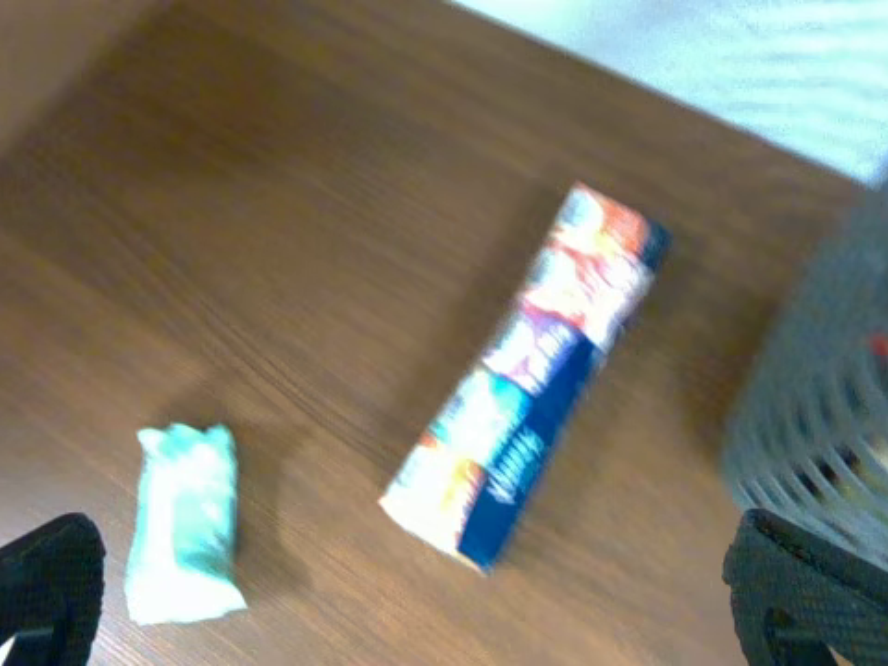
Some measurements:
1. Checking alignment with the pale green packet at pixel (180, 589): does the arm go left or right?
A. right
B. left
B
2. Robot, how far forward along the approach axis is the pale green packet from your fingertips?
A. 0.05 metres
B. 0.09 metres
C. 0.17 metres
C
3. wrist camera vertical offset from the gripper's centerline to the pale green packet
A. down 0.21 metres
B. up 0.21 metres
A
